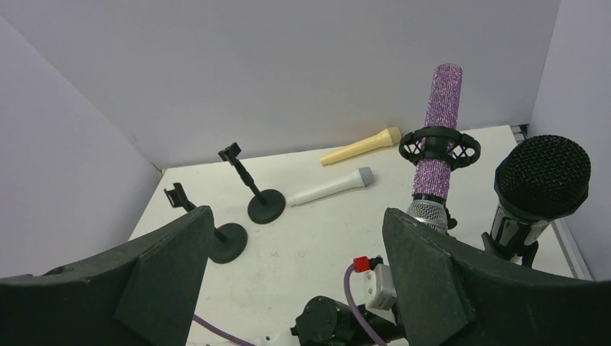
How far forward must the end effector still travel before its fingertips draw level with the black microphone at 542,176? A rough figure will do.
Around 0.03 m
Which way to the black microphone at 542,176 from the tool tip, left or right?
Right
